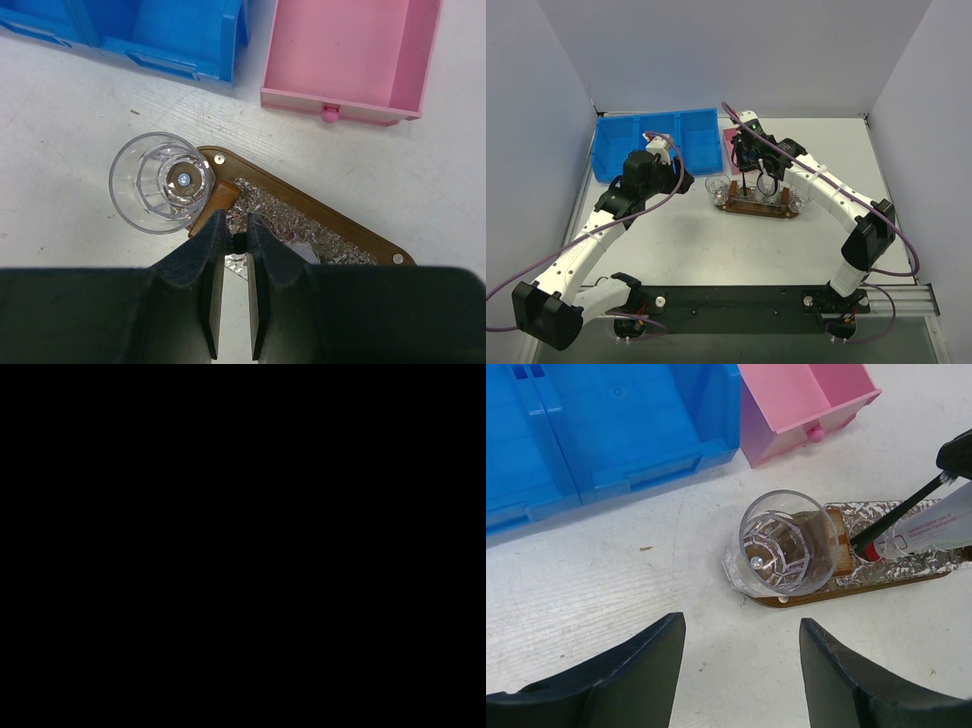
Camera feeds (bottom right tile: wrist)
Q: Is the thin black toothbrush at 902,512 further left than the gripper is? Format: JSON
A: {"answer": false}
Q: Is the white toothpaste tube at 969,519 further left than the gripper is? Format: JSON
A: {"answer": false}
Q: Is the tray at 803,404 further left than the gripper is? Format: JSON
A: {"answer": false}
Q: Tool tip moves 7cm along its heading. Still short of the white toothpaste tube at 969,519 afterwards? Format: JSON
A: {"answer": true}
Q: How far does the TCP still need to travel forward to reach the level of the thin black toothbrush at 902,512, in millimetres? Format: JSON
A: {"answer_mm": 135}
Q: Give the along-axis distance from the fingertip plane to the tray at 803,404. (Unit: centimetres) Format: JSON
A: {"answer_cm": 36.6}
